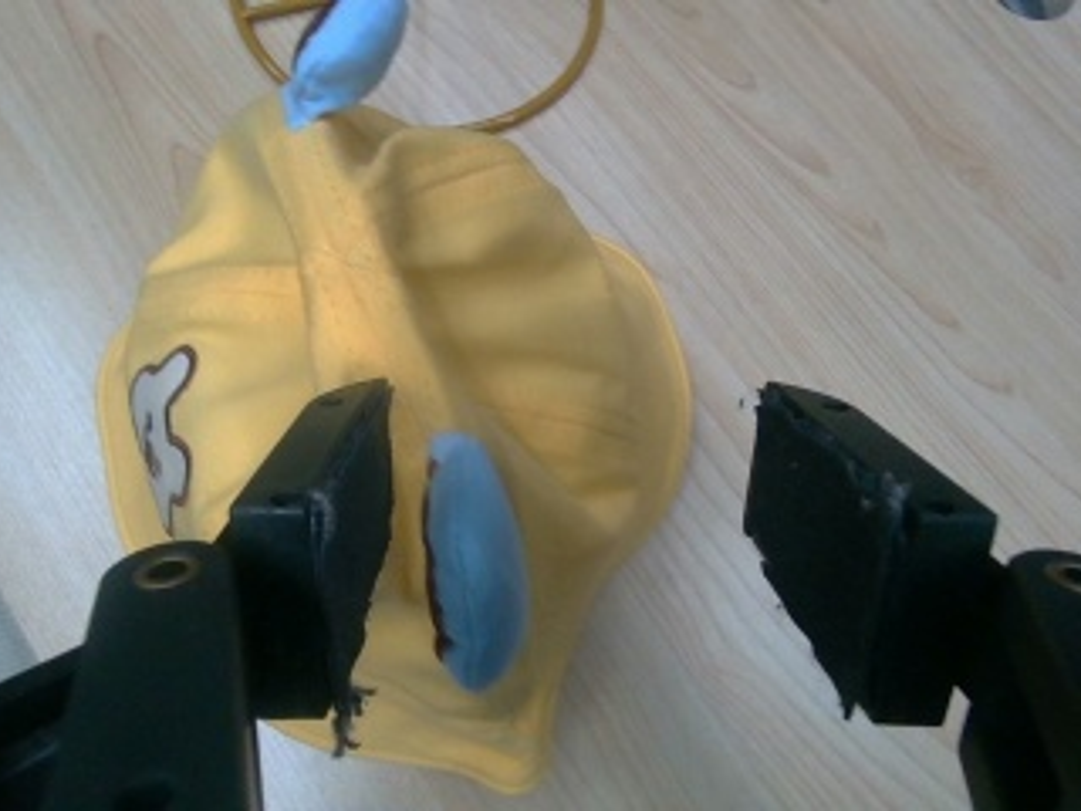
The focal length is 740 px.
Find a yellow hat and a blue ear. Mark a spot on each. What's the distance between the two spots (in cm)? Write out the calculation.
Yellow hat: at (383, 255), depth: about 13.9 cm
Blue ear: at (471, 528), depth: about 12.1 cm
Difference in the image plane: about 5.2 cm
Depth difference = 13.9 - 12.1 = 1.8 cm
Distance = sqrt(difference in the image plane^2 + depth difference^2) = sqrt(5.2^2 + 1.8^2) = 5.5 cm
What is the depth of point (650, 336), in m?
0.276
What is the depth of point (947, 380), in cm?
29.7
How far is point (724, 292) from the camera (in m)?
0.296
